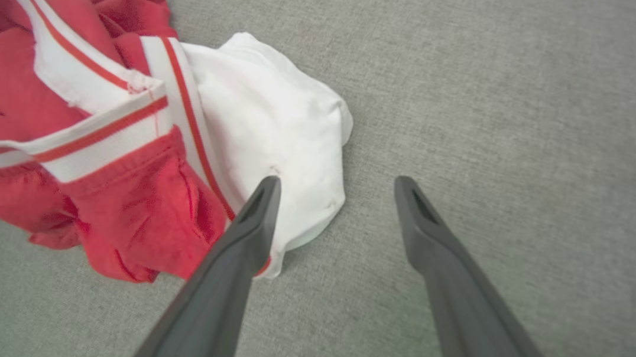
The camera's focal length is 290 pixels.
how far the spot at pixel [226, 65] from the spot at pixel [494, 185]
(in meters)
0.139 meters
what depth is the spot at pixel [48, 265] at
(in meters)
0.168 meters
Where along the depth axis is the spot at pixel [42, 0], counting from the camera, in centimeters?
12.3 centimeters
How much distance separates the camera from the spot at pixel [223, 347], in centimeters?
6.3 centimeters
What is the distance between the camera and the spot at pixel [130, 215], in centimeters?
11.0 centimeters
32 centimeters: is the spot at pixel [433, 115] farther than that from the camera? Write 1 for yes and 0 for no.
0
